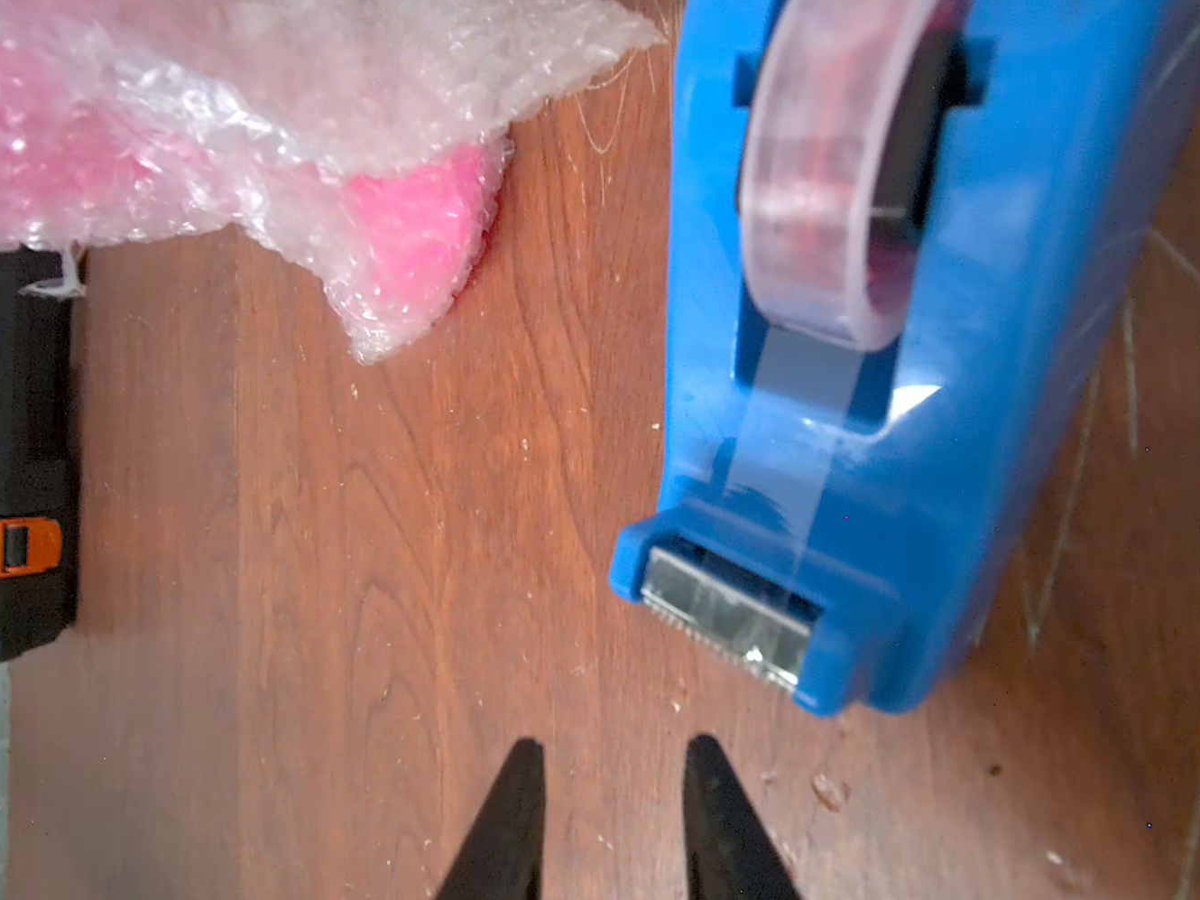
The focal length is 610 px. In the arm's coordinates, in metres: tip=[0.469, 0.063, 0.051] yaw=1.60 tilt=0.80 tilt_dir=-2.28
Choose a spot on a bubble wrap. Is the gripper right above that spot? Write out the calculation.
Bubble wrap: at (54, 71)
Where the gripper would land: (729, 702)
Offset right in the picture ≈ -0.086 m
Offset up in the picture ≈ 0.111 m
Picture right, in the arm's axes = (cos(yaw), sin(yaw)) = (cos(1.60), sin(1.60)) = (-0.029, 1.000)
Picture up, in the arm's axes = (-sin(yaw), cos(yaw)) = (-1.000, -0.029)
Move = offset right * picture right + offset up * picture up = -0.086 * (-0.029, 1.000) + 0.111 * (-1.000, -0.029) = (-0.109, -0.089) m
Goal = tip + move = (0.469, 0.063) + (-0.109, -0.089) = (0.360, -0.026) m
Distance to move = sqrt((-0.109)^2 + (-0.089)^2) = 0.141 m
Lined up (within 0.02 m)? 0.141 >= 0.02, so no
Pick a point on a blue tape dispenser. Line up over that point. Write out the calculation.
Blue tape dispenser: at (945, 64)
Where the gripper would land: (729, 702)
Offset right in the picture ≈ 0.048 m
Offset up in the picture ≈ 0.083 m
Picture right, in the arm's axes = (cos(yaw), sin(yaw)) = (cos(1.60), sin(1.60)) = (-0.029, 1.000)
Picture up, in the arm's axes = (-sin(yaw), cos(yaw)) = (-1.000, -0.029)
Move = offset right * picture right + offset up * picture up = 0.048 * (-0.029, 1.000) + 0.083 * (-1.000, -0.029) = (-0.084, 0.046) m
Goal = tip + move = (0.469, 0.063) + (-0.084, 0.046) = (0.385, 0.109) m
Distance to move = sqrt((-0.084)^2 + 0.046^2) = 0.096 m
Lined up before the move (within 0.02 m)? 0.096 >= 0.02, so no
